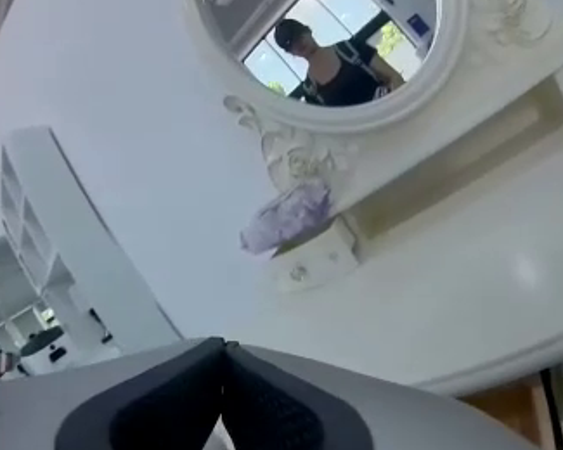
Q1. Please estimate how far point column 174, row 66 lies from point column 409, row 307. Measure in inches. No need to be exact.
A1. Around 28 in.

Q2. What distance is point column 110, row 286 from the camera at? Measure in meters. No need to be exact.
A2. Around 0.93 m.

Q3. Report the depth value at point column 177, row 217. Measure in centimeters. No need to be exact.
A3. Around 79 cm.

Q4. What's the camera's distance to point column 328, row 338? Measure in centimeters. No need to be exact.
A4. Around 31 cm.

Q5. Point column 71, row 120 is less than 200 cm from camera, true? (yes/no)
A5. Yes.

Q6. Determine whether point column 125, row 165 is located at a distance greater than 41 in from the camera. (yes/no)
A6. No.

